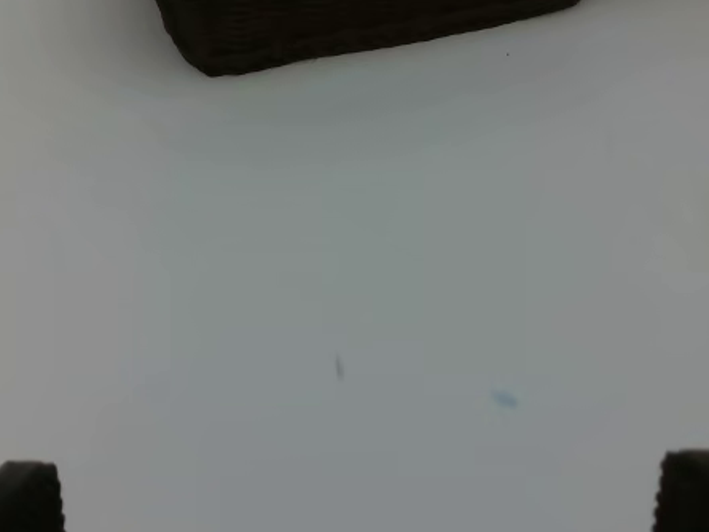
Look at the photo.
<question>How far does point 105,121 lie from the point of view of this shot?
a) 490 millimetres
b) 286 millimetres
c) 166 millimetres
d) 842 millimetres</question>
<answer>a)</answer>
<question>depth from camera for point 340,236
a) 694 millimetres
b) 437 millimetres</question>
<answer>b)</answer>
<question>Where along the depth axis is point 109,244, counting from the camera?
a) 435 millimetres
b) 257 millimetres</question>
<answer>a)</answer>
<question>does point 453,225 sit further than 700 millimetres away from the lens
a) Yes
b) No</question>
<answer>b)</answer>
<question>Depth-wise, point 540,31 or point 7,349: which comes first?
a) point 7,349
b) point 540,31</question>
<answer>a)</answer>
